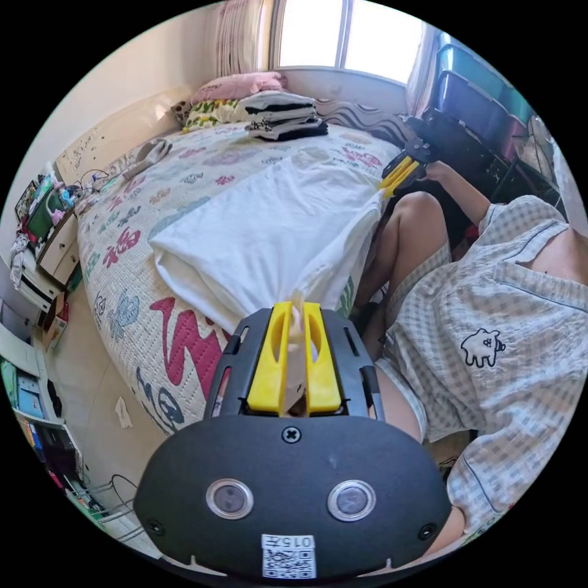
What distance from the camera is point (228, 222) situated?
10.37 inches

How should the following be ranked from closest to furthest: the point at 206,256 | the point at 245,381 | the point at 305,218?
the point at 245,381 < the point at 206,256 < the point at 305,218

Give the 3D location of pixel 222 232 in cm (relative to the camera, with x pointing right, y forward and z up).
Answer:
(-12.0, 24.8, 10.8)

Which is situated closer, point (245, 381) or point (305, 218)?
point (245, 381)

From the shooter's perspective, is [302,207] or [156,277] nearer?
[156,277]

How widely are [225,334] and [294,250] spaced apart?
145 millimetres

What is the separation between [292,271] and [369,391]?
182 mm

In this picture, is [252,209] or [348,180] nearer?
[252,209]

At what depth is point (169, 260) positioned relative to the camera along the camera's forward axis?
0.725 feet

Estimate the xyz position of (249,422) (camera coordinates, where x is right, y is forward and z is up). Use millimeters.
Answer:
(-16, 48, -41)

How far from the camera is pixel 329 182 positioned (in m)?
0.348

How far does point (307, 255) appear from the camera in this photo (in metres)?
0.240

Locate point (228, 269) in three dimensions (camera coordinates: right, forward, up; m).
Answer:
(-0.088, 0.209, 0.040)

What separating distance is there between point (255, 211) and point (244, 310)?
0.200 meters

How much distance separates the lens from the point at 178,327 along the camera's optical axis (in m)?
0.178

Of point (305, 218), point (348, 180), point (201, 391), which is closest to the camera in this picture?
point (201, 391)

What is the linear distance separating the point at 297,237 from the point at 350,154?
1.845 ft

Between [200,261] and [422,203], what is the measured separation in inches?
21.49

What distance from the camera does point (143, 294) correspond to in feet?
0.658

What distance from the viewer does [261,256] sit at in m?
0.228

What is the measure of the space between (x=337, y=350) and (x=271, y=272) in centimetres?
15.9

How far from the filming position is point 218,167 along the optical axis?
1.291 ft

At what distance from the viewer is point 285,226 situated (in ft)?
0.858
